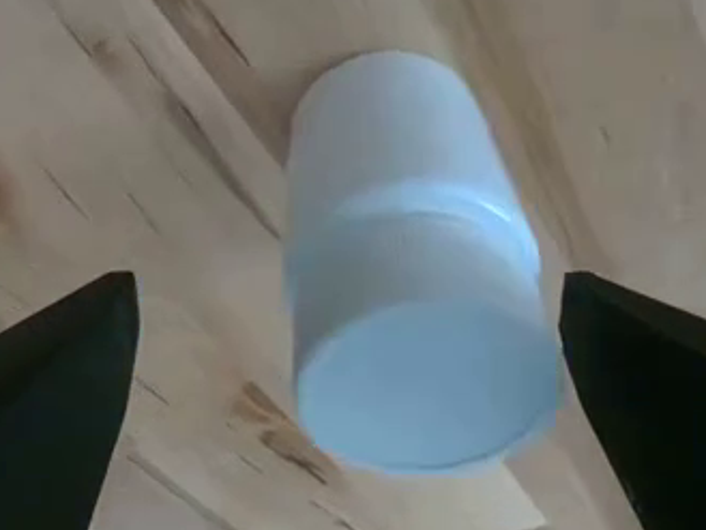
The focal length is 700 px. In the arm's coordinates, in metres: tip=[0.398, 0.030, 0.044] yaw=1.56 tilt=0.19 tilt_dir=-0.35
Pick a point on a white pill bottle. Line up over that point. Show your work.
White pill bottle: at (417, 265)
Where the gripper would land: (358, 298)
Offset right in the picture ~ 0.007 m
Offset up in the picture ~ 0.017 m
Picture right, in the arm's axes = (cos(yaw), sin(yaw)) = (cos(1.56), sin(1.56)) = (0.011, 1.000)
Picture up, in the arm's axes = (-sin(yaw), cos(yaw)) = (-1.000, 0.011)
Move = offset right * picture right + offset up * picture up = 0.007 * (0.011, 1.000) + 0.017 * (-1.000, 0.011) = (-0.017, 0.007) m
New position = tip + move = (0.398, 0.030) + (-0.017, 0.007) = (0.381, 0.037) m
Length of the move = sqrt((-0.017)**2 + 0.007**2) = 0.018 m
Lined up already (within 0.02 m)? 0.018 < 0.02, so yes
